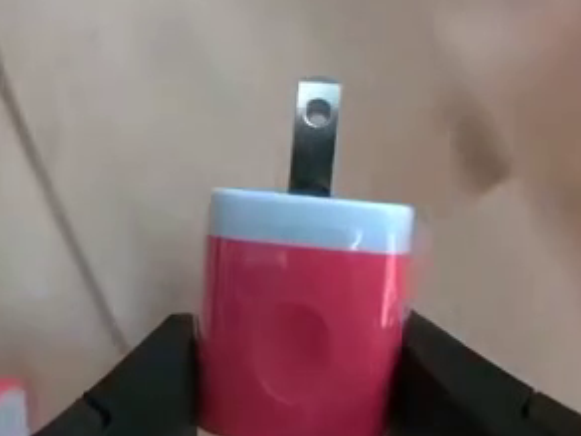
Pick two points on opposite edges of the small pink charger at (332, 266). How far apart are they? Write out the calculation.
Physical span: about 2.9 cm
Opposite edges: (207, 252), (407, 275)
Span in the image = sqrt((407 - 207)^2 + (275 - 252)^2) = 201 px
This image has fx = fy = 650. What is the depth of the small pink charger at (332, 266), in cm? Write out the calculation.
Depth = focal length * physical span / span in the image = 650 * 2.9 / 201 = 9.4 cm
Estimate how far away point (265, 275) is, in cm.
9.6
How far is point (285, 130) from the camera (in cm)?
14.4
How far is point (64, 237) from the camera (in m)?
0.14
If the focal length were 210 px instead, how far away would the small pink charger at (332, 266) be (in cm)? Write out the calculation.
Depth = focal length * physical span / span in the image = 210 * 2.9 / 201 = 3.0 cm
